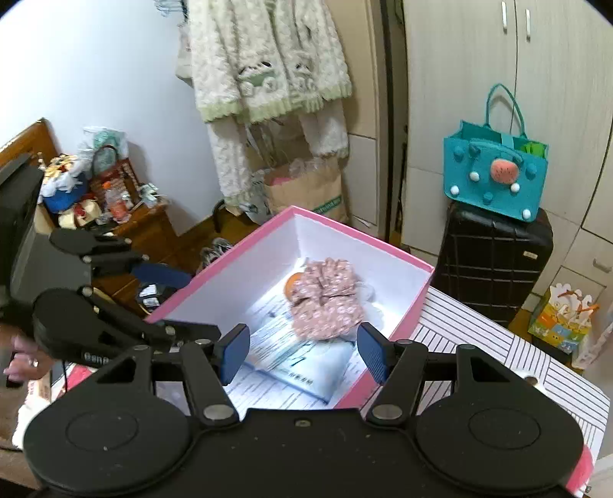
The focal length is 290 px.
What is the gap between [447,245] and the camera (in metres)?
0.777

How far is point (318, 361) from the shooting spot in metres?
0.306

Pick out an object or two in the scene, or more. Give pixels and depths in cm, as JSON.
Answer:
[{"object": "floral cloth", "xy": [326, 302], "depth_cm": 29.5}, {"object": "cluttered wooden cabinet", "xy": [127, 226], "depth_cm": 88.7}]

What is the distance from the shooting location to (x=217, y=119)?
2.482 feet

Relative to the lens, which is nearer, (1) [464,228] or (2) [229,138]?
(1) [464,228]

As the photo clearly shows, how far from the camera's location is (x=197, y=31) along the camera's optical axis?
0.548 meters

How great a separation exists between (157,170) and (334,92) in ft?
2.929

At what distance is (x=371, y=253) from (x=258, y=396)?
207 millimetres

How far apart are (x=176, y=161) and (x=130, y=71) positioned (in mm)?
528

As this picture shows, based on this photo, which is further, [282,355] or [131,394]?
[282,355]

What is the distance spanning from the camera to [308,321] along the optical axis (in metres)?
0.288

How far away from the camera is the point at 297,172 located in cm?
111.3

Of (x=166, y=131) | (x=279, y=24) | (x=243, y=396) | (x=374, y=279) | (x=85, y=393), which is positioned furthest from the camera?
(x=166, y=131)

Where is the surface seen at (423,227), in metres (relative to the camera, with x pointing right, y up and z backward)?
(0.477, 0.150, -1.050)

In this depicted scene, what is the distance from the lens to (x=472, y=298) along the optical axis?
81.9 centimetres

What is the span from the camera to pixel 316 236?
372 millimetres

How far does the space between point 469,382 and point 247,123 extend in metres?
0.898

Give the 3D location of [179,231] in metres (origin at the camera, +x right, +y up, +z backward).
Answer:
(-0.669, 0.188, -1.457)
